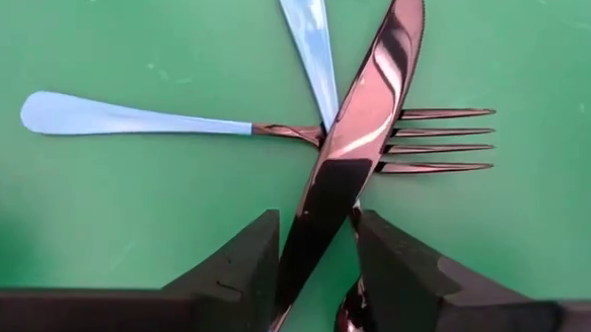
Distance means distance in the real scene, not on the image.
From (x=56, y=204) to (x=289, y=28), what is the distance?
0.336 ft

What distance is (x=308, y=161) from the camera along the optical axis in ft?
0.36

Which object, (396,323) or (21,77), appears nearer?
(396,323)

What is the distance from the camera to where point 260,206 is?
10.9 cm

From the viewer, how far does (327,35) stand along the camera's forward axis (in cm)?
10.7

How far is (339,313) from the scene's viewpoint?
0.10 m

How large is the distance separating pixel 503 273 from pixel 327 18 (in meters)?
0.10

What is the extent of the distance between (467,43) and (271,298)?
0.320ft

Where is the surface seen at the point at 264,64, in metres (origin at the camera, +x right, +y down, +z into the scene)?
(-0.011, -0.034, 0.111)

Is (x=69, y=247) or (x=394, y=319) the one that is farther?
(x=69, y=247)

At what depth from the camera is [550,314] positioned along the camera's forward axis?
0.04 m

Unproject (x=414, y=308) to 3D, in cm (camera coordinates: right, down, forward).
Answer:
(2.5, 3.0, 6.9)

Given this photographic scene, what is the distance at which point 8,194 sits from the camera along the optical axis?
11.4 cm

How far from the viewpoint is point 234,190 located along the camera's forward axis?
0.360ft

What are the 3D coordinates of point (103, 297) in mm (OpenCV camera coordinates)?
(-20, 14, 34)

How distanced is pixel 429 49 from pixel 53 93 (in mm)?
132

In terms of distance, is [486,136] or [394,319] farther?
[486,136]

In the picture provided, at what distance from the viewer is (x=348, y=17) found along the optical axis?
0.359 ft

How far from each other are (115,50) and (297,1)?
0.07 metres

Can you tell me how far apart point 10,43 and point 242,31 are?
0.288ft

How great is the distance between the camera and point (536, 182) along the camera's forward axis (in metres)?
0.10
